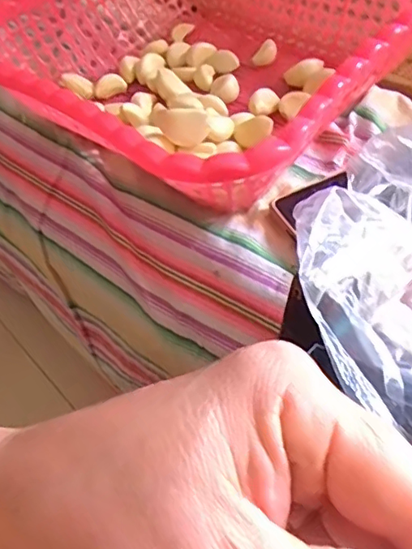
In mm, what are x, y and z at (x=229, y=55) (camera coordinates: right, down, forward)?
(20, -191, 498)

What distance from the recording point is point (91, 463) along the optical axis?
0.430 feet

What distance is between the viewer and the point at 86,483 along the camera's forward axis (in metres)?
0.129

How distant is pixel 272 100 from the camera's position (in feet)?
1.504

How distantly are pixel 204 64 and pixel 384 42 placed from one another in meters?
0.180

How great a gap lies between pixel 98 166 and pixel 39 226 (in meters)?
0.072

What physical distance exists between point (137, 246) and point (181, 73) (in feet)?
0.587

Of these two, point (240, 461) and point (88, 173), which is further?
point (88, 173)

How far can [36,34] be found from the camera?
1.544 feet

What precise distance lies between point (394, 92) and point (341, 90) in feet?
0.467

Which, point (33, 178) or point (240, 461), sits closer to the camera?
point (240, 461)

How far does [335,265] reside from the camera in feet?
0.789

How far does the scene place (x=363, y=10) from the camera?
1.587 feet

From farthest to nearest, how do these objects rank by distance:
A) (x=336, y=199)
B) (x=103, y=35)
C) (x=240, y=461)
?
(x=103, y=35), (x=336, y=199), (x=240, y=461)

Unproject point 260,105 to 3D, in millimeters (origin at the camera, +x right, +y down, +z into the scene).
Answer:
(43, -134, 451)

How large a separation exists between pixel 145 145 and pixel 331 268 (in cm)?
14.8

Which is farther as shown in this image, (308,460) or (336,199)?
(336,199)

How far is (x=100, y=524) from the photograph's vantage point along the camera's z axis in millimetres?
124

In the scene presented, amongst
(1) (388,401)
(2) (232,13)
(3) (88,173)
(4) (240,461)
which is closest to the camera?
(4) (240,461)

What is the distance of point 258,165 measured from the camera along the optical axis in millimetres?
318

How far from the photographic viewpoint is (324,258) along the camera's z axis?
0.239 m

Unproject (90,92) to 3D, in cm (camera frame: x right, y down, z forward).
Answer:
(-9.9, -15.6, 49.2)

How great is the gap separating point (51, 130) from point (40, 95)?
0.372 feet
